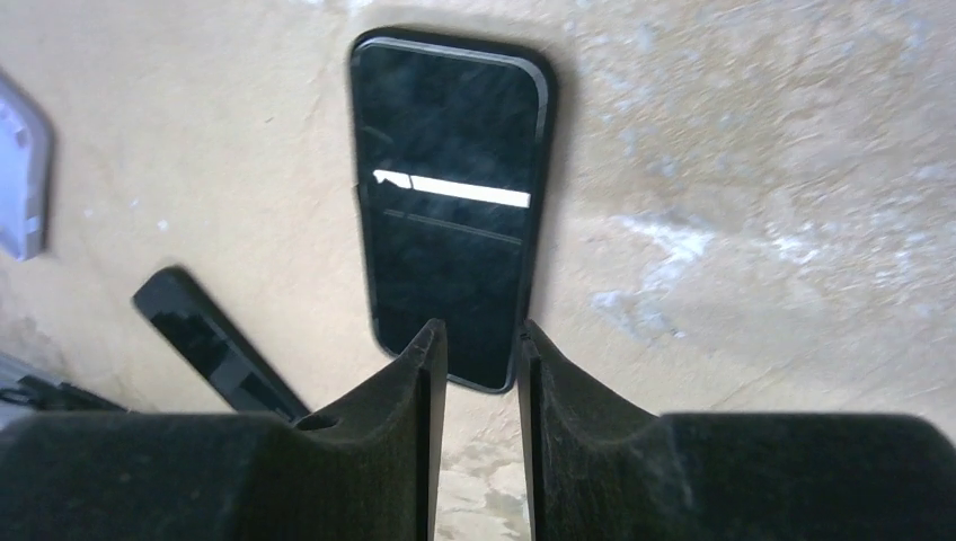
gripper tip distance to the phone at (452, 95): 0.078 meters
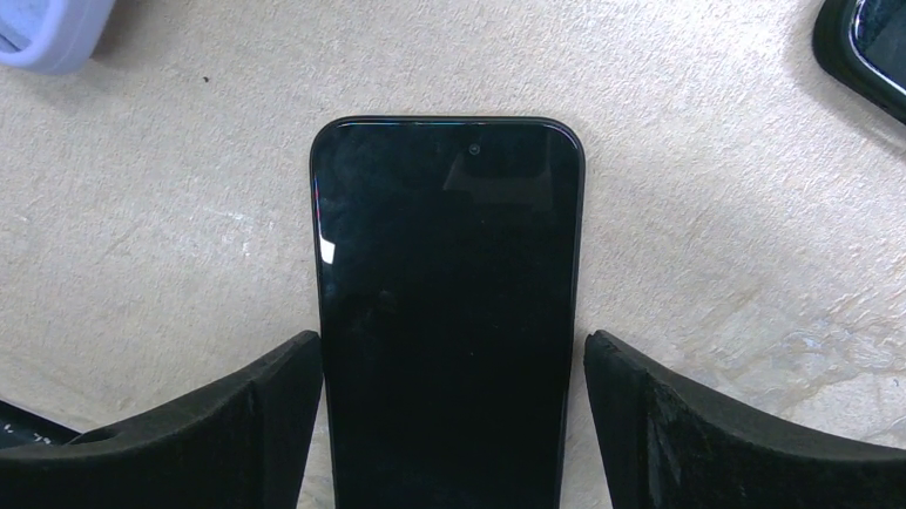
gripper tip distance to the black phone at (448, 192): 0.044 meters
